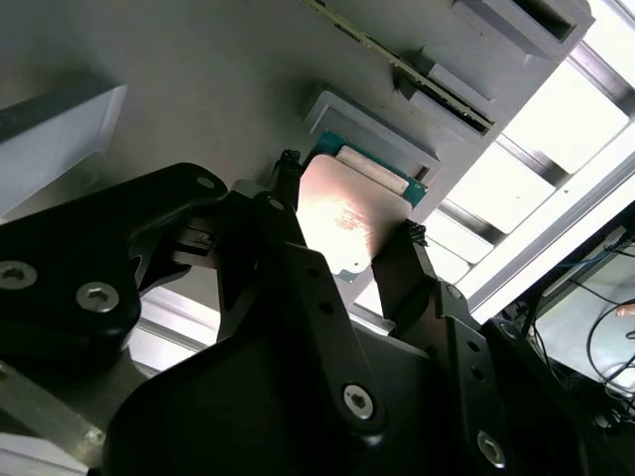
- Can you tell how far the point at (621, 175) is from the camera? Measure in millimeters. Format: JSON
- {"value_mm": 183}
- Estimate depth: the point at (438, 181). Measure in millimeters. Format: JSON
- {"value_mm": 176}
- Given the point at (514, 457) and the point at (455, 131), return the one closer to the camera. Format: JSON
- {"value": "point at (514, 457)"}
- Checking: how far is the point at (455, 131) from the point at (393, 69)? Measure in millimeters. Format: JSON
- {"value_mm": 34}
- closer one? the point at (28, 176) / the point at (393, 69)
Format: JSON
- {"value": "point at (28, 176)"}
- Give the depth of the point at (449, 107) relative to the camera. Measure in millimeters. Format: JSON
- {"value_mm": 139}
